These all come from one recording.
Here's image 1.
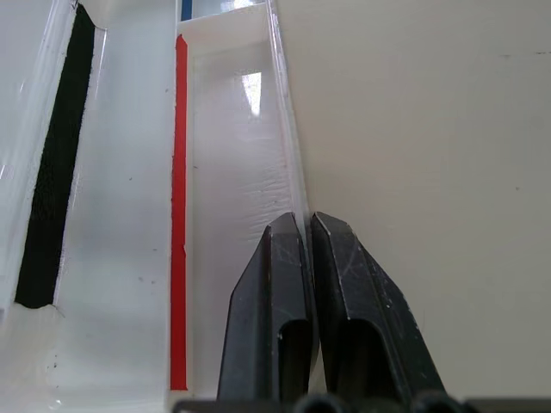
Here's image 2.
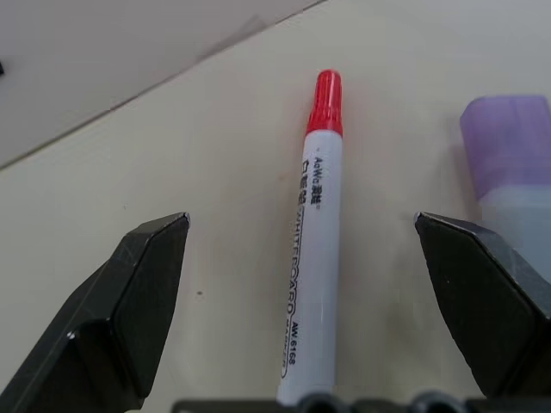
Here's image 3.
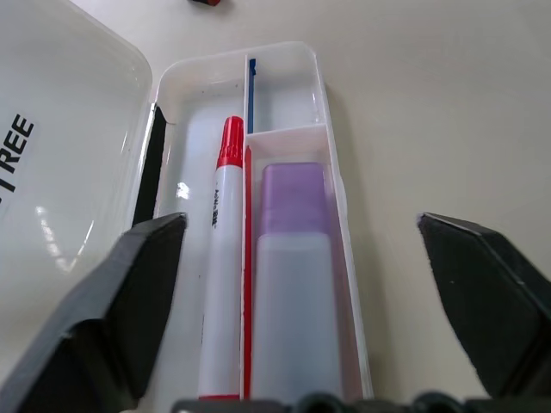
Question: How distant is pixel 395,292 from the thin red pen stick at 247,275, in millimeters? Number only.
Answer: 55

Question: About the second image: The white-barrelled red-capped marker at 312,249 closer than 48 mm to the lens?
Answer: no

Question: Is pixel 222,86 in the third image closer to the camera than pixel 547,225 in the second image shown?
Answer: no

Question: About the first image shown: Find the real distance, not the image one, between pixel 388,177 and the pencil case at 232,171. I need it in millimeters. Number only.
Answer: 53

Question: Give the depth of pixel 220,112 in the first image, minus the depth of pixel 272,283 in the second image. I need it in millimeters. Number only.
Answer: 21

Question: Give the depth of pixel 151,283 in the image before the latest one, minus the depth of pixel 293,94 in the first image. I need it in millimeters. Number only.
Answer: -45

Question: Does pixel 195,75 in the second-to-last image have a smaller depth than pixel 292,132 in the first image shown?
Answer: no

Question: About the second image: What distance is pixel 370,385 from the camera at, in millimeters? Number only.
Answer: 94

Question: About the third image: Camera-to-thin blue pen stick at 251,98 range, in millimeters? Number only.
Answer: 176

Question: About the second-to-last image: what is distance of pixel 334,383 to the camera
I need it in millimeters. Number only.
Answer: 95

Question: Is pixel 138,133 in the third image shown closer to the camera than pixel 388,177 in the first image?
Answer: no

